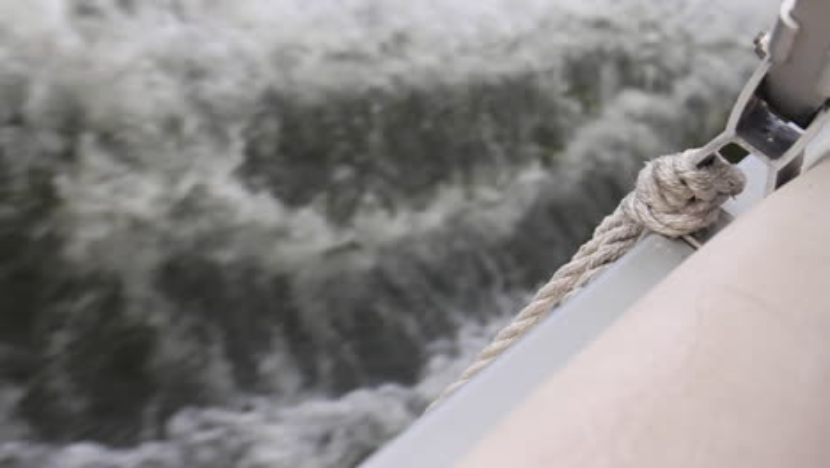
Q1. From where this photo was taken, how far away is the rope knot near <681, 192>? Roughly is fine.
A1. 48 cm

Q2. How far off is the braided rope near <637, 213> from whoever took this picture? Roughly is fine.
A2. 50 cm

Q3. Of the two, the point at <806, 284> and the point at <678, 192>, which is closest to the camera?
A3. the point at <806, 284>

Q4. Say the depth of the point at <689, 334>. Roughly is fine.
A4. 35 cm

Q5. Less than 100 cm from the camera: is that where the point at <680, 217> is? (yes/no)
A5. yes

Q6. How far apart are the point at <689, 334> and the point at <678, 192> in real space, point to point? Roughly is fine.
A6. 14 cm

